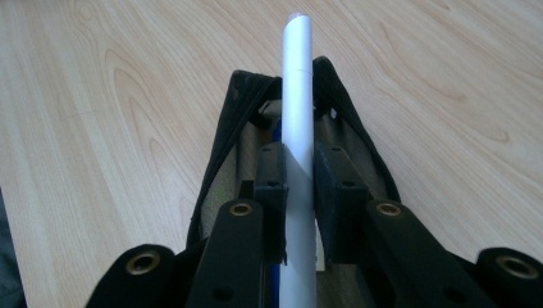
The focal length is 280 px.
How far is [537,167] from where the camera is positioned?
191mm

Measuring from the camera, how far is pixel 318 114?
0.716 feet

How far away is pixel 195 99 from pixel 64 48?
16.1cm

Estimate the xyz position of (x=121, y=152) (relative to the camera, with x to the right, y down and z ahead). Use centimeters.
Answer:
(-12.4, -0.1, 22.9)

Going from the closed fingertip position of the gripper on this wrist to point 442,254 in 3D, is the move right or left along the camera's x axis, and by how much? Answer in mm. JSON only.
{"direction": "right", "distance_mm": 26}

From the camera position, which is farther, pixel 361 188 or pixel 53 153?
pixel 53 153

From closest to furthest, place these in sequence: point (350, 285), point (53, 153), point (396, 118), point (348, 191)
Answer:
point (348, 191) < point (350, 285) < point (396, 118) < point (53, 153)

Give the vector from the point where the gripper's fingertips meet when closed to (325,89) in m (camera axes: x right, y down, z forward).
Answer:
(0.023, -0.043, 0.047)

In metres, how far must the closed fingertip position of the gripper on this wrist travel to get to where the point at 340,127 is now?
0.11

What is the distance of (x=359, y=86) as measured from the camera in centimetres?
22.9

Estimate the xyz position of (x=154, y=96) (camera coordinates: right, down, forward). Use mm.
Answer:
(-103, -50, 246)

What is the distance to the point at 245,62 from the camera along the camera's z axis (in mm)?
250

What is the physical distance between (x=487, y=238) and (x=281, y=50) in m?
0.21

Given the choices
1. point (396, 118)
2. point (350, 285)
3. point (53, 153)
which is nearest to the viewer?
point (350, 285)

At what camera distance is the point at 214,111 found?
0.23 m

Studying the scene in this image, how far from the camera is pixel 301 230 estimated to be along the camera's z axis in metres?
0.10

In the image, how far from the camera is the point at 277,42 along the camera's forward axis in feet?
0.83

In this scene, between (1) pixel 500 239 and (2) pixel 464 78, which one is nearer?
(1) pixel 500 239

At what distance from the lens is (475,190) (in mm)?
190

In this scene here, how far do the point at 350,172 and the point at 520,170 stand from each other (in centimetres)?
18.5

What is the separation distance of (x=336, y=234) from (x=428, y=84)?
198mm

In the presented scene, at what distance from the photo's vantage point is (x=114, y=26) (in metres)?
0.28

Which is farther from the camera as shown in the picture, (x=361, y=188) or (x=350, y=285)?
(x=350, y=285)

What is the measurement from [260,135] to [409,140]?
0.11 meters

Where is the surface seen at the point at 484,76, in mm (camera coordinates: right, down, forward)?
(171, -62, 221)

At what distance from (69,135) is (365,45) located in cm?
27.0

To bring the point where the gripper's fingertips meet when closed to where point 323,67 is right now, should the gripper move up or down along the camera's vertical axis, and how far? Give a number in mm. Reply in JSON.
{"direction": "up", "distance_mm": 58}
